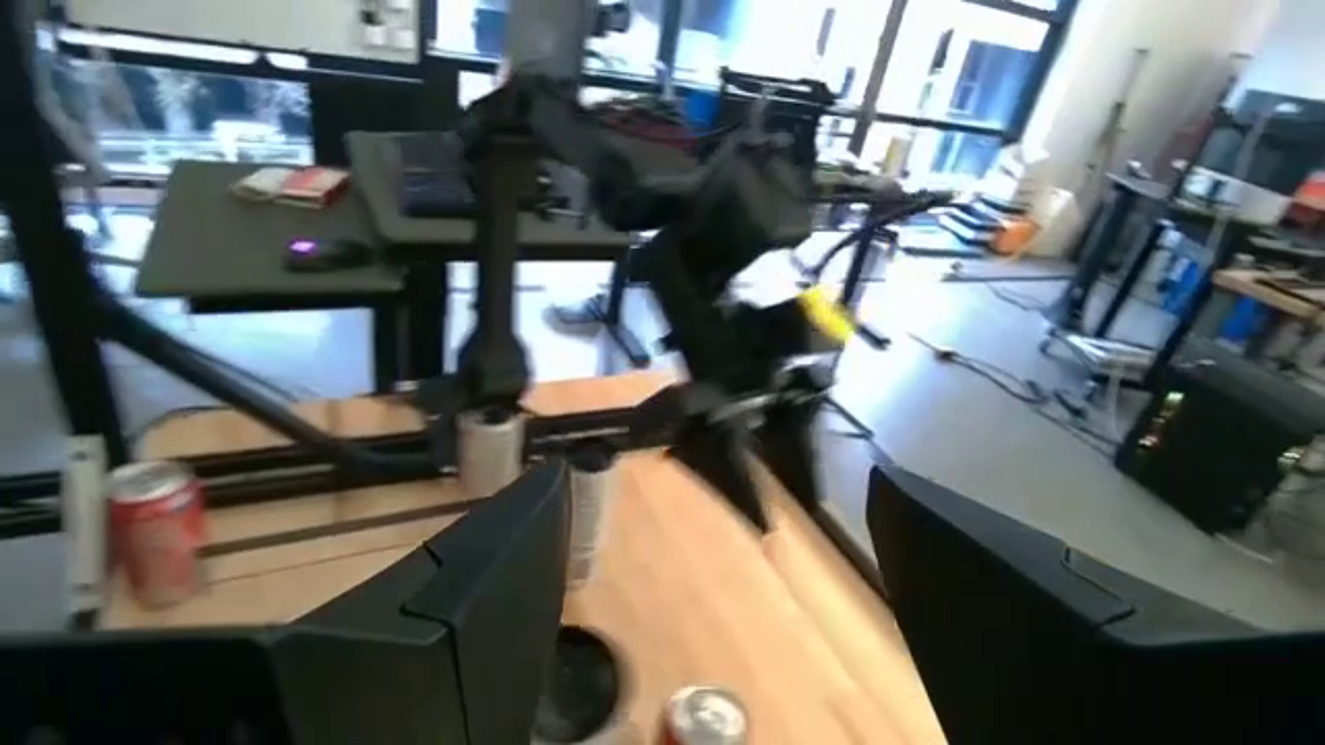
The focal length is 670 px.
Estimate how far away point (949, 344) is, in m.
3.72
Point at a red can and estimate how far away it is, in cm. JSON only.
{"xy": [158, 524], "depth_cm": 54.8}
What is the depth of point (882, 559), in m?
0.10
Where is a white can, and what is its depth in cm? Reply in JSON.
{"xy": [591, 456], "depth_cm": 64.4}
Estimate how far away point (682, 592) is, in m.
0.72
